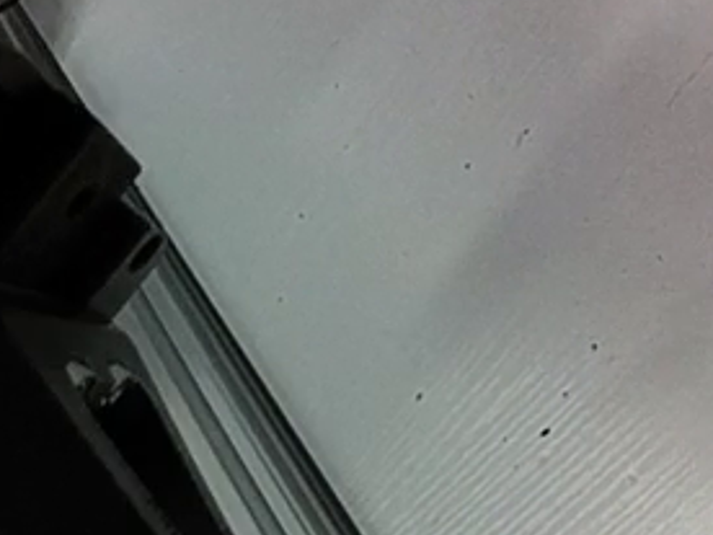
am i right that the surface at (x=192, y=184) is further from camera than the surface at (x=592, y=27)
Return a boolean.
True
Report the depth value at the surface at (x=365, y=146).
Roughly 12.9 inches
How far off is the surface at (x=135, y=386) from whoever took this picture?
Roughly 5.4 inches
